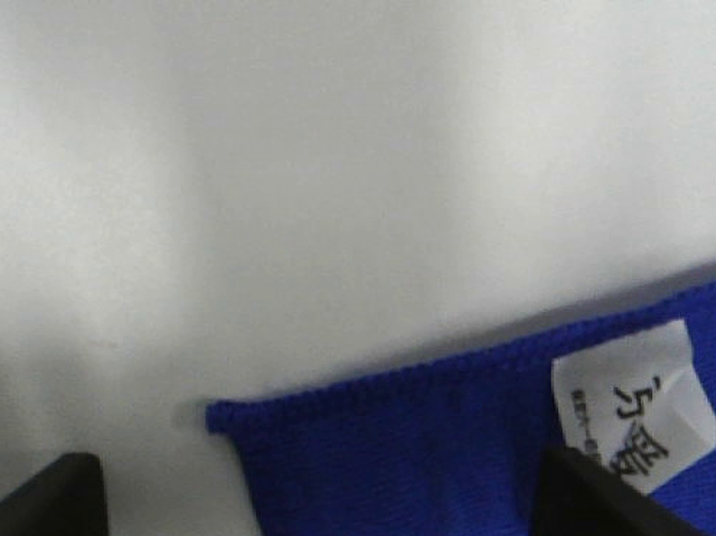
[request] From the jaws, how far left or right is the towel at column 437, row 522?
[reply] My estimate is 2.0cm right.
